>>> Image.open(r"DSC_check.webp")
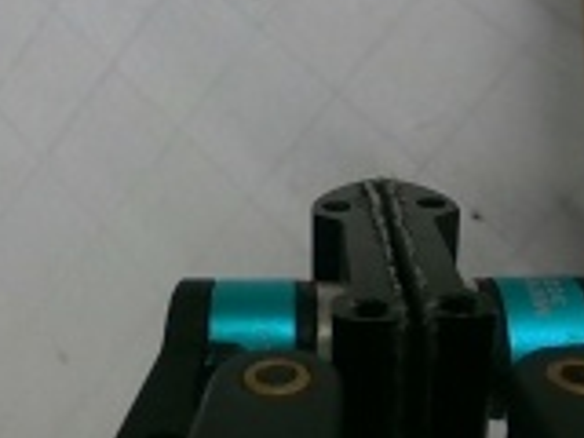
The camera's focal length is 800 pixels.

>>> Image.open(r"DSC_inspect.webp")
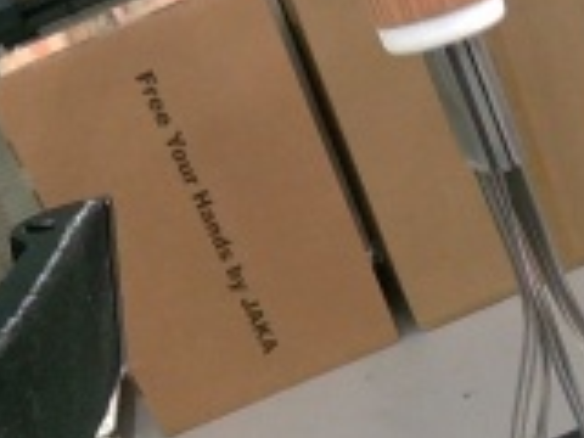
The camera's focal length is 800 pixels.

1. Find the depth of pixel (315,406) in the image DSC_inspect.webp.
187.5 cm
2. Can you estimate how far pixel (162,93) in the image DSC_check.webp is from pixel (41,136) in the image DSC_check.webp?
2.8 cm
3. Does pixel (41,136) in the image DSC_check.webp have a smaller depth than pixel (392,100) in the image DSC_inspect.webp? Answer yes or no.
yes
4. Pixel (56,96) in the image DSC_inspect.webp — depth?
166.9 cm
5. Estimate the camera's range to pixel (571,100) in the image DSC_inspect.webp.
181.1 cm
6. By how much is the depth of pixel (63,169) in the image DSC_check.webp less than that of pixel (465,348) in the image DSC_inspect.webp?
170.0 cm
